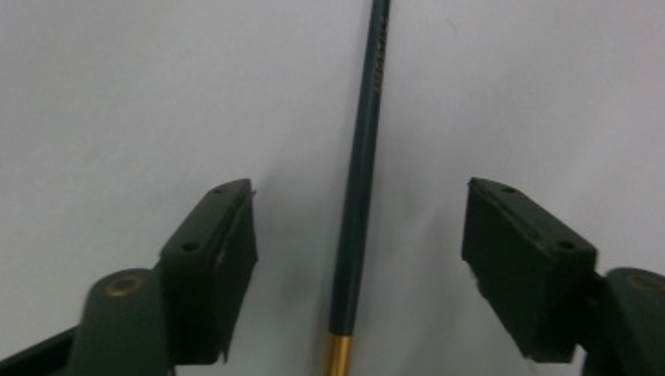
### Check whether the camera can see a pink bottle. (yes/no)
No

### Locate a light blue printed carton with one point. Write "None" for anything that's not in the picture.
None

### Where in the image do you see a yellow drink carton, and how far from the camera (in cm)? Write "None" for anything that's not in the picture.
None

